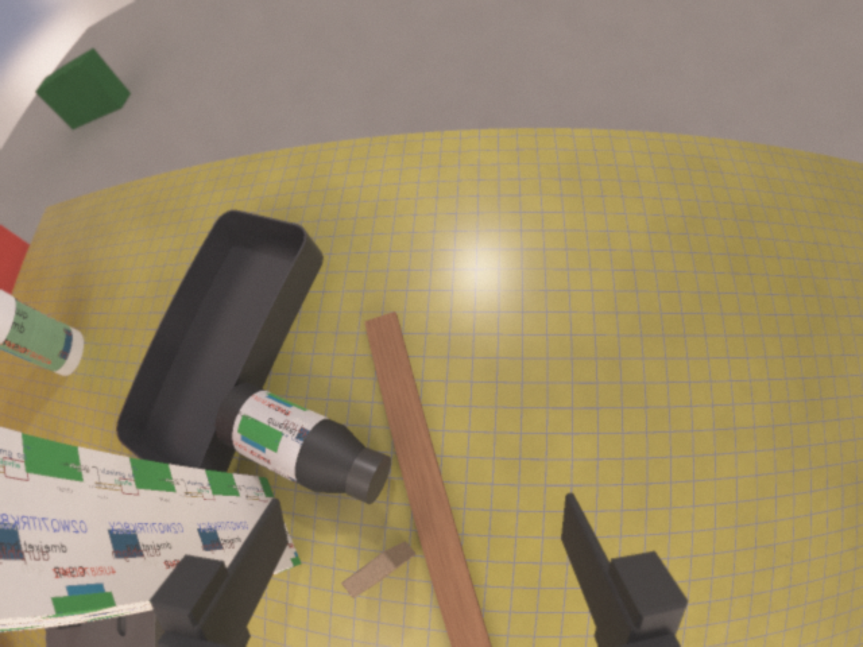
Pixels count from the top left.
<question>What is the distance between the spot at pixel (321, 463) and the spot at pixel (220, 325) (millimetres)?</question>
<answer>155mm</answer>
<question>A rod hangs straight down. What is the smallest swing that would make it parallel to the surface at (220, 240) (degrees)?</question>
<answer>0°</answer>
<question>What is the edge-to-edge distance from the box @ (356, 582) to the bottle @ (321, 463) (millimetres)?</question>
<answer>27mm</answer>
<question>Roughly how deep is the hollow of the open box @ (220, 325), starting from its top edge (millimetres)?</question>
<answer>30mm</answer>
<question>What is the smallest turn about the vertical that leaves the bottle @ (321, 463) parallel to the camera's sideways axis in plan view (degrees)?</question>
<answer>21°</answer>
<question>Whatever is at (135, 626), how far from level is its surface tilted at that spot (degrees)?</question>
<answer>0°</answer>
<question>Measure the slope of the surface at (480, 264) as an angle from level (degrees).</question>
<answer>0°</answer>
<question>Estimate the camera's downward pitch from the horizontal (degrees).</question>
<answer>67°</answer>
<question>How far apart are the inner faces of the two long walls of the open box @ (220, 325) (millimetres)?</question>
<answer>88mm</answer>
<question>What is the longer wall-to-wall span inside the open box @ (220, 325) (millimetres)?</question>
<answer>195mm</answer>
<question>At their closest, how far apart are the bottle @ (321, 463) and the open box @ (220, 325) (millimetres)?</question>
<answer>5mm</answer>
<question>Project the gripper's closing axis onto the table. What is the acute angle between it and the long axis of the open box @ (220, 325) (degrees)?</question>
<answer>67°</answer>
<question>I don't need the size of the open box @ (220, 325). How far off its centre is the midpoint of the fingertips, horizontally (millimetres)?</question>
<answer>200mm</answer>
